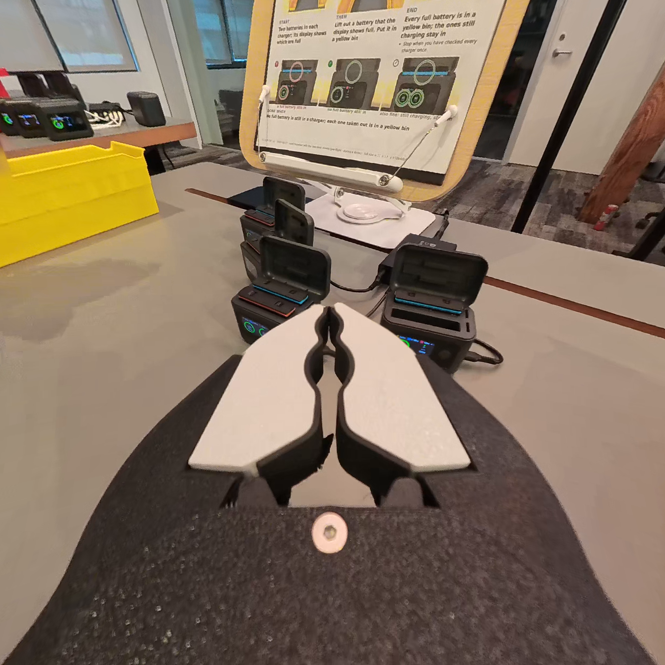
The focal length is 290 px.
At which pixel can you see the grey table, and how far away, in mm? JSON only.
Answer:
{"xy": [93, 355], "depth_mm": 282}

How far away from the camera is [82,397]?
249 mm

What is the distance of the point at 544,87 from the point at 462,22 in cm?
368.9

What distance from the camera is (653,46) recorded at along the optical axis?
89.33 inches

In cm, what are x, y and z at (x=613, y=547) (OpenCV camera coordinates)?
(16.3, 12.5, 17.6)

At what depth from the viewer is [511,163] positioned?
10.558 ft

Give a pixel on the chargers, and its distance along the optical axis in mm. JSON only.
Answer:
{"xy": [430, 310], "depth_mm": 252}

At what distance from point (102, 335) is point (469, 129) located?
0.435 m

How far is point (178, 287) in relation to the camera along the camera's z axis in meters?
0.365

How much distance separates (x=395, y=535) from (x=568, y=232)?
2.578m

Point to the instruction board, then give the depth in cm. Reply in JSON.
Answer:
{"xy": [377, 90], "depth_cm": 33.1}

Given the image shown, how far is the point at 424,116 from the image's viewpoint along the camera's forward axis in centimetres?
31.3

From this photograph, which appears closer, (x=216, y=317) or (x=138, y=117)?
(x=216, y=317)

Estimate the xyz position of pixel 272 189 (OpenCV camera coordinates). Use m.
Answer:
(-0.086, -0.205, 0.412)

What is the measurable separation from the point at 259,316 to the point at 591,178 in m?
3.970

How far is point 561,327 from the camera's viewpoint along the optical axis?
312 mm

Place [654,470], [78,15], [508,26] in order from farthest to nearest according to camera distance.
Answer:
[78,15]
[508,26]
[654,470]

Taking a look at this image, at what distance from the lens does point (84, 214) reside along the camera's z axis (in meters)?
0.443

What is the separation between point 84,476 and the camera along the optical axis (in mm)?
203

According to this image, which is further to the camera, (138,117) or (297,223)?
(138,117)
